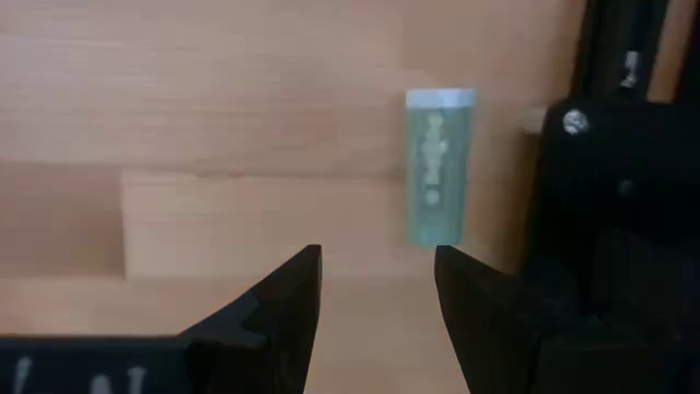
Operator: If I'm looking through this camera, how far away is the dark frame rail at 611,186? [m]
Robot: roughly 0.142m
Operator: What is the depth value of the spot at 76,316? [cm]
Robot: roughly 15.1cm
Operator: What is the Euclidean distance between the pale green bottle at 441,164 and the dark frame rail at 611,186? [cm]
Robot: roughly 6.9cm
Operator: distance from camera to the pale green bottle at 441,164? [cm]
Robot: roughly 14.5cm
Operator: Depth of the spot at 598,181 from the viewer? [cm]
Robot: roughly 14.0cm
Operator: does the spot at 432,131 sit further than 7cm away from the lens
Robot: yes
